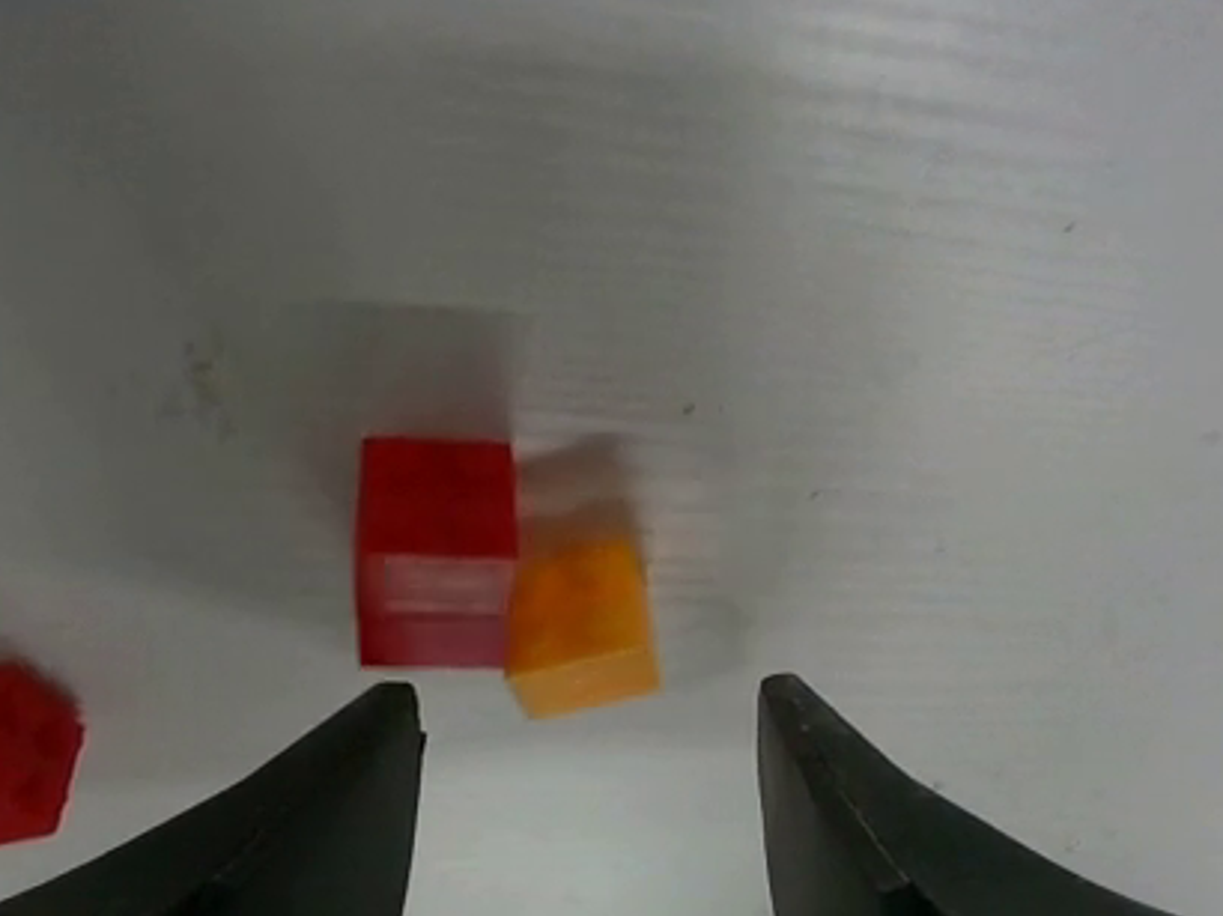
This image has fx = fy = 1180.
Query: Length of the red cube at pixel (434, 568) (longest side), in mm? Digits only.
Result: 24
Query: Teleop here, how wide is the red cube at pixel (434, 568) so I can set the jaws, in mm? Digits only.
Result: 15
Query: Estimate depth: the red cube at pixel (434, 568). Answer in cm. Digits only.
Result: 11.7
